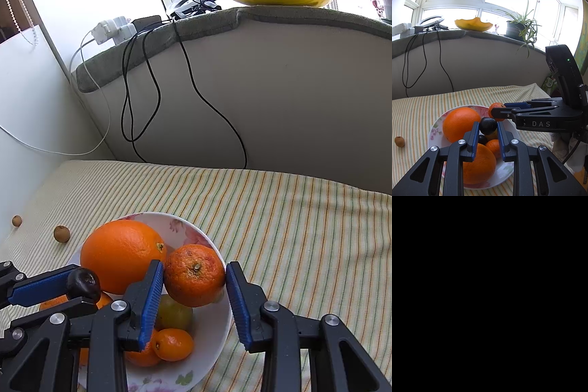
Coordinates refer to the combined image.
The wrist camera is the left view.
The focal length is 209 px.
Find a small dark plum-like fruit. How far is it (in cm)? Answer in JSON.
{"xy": [83, 281], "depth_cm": 10.1}
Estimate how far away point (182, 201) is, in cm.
24.6
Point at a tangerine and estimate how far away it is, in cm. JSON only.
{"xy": [194, 281], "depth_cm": 10.9}
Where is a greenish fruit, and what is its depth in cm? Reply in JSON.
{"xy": [175, 314], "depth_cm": 13.5}
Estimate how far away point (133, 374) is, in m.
0.125
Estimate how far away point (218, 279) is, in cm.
11.3
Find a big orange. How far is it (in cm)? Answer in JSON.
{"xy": [119, 255], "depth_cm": 14.5}
